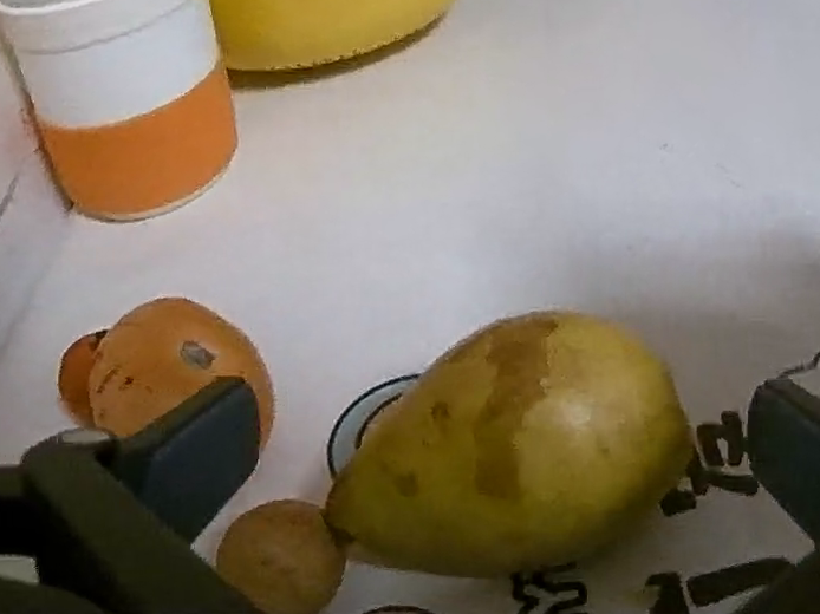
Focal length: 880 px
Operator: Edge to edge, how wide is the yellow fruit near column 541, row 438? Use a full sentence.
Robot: Width-wise, the yellow fruit near column 541, row 438 comes in at 4.8cm.
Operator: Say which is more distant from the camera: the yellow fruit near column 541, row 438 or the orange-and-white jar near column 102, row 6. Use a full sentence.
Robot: Ranking the yellow fruit near column 541, row 438 and the orange-and-white jar near column 102, row 6 by depth, the farther comes out as the orange-and-white jar.
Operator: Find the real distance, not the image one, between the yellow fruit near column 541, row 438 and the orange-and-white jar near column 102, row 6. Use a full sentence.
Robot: As the crow flies, the yellow fruit near column 541, row 438 to the orange-and-white jar near column 102, row 6 is 20.9cm.
